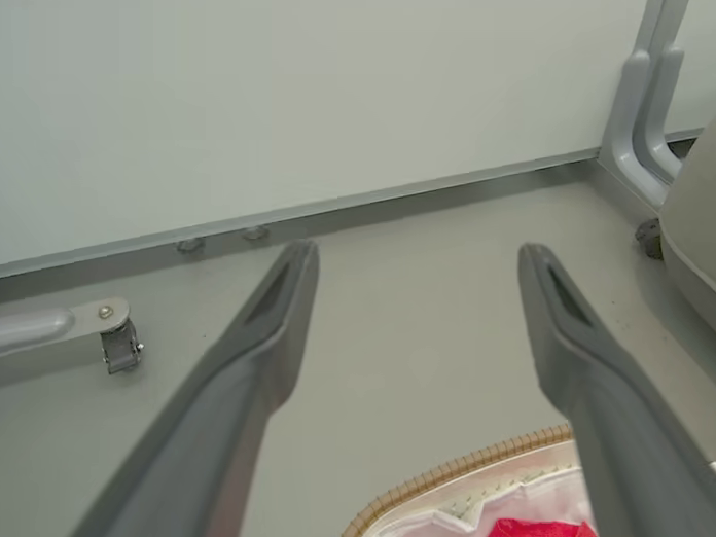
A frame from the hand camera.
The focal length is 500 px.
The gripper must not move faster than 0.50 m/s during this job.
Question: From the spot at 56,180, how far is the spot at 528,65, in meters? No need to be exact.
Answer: 0.62 meters

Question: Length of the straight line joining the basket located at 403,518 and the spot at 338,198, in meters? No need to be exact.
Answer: 0.47 meters

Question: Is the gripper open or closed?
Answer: Open

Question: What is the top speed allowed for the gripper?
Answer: The gripper may move at up to 0.50 m/s.

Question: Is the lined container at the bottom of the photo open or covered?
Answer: It is open at the top.

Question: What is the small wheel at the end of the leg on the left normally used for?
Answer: Rolling furniture across the floor

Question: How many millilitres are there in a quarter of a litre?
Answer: There are 250 millilitres in a quarter of a litre.

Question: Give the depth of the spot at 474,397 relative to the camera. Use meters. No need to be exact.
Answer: 0.58 meters

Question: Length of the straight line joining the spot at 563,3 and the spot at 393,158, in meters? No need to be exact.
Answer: 0.30 meters

